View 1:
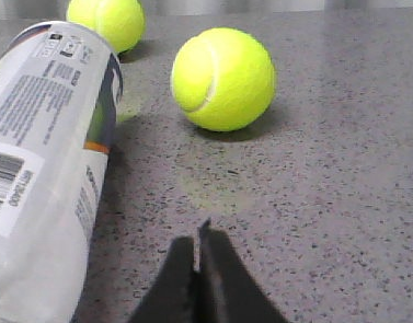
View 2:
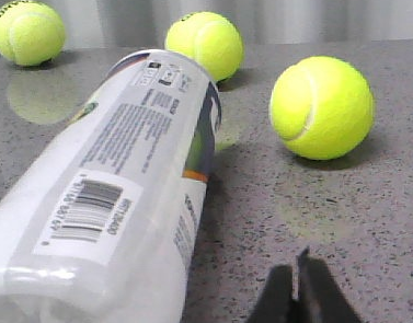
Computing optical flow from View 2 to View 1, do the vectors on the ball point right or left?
left
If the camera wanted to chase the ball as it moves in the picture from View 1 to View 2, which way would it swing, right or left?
right
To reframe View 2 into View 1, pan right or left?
right
